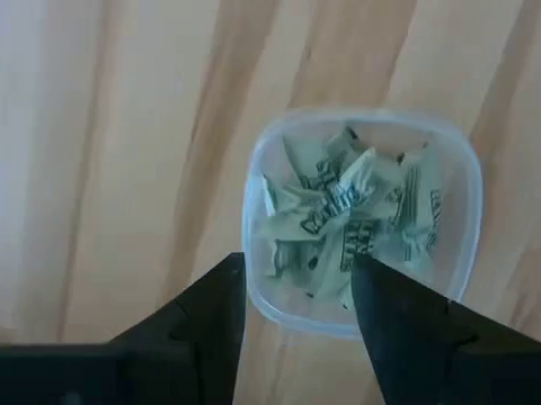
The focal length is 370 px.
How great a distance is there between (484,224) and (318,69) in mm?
111

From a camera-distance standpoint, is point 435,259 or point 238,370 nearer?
point 435,259

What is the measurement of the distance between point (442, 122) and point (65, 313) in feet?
0.770

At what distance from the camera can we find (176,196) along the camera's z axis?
193 mm

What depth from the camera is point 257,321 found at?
0.675 feet

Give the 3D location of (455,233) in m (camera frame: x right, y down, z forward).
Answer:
(0.092, 0.015, 0.181)

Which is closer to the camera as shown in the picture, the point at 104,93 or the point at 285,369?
the point at 104,93

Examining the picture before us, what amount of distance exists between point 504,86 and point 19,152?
9.67 inches

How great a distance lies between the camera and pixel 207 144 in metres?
0.185

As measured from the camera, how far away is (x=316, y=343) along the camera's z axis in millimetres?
205

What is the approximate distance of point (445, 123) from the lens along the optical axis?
0.560 feet

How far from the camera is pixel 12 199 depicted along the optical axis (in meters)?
0.204

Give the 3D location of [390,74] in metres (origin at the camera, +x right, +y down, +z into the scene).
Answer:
(0.055, -0.059, 0.168)

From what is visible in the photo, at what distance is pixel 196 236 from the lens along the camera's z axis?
0.197 metres

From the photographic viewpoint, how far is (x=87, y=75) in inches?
7.20

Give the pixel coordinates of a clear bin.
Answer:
(362, 214)
